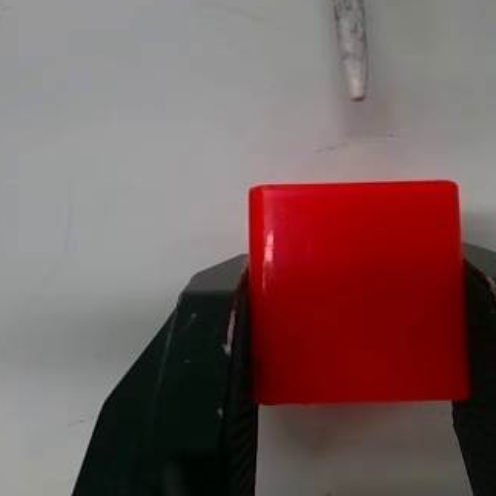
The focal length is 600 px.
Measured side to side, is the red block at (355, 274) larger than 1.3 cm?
yes
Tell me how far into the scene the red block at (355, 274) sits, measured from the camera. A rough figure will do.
8 cm
